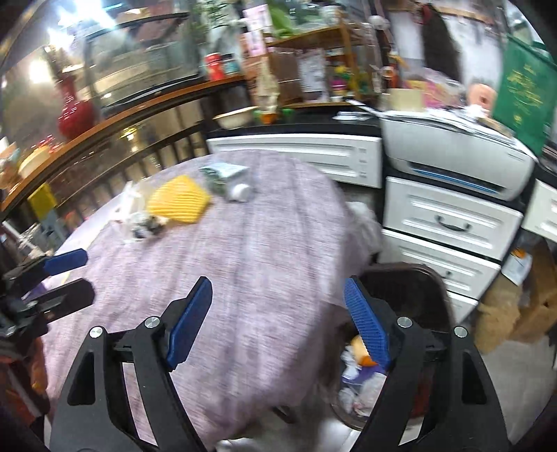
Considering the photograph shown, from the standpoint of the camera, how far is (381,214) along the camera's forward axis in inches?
23.98

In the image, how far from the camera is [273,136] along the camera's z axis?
68.7 centimetres

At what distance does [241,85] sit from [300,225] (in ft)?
3.80

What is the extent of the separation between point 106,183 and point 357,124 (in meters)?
1.46

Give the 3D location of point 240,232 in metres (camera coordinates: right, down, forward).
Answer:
(-0.051, 0.009, 0.276)

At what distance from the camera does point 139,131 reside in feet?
3.73

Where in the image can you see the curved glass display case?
(115, 66)

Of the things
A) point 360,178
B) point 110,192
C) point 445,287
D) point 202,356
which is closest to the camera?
point 202,356

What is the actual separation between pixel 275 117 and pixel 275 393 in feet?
2.58

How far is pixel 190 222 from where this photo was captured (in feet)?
1.04

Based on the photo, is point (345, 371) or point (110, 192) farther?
point (110, 192)

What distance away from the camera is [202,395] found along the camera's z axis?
116 mm

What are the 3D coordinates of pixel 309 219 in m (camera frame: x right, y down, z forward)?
(0.038, -0.008, 0.267)

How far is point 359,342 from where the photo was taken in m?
0.49

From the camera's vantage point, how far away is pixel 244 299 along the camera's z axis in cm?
18.8

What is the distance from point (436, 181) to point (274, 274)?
1.642 ft

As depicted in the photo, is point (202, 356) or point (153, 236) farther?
point (153, 236)

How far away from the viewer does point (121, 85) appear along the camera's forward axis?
645 mm
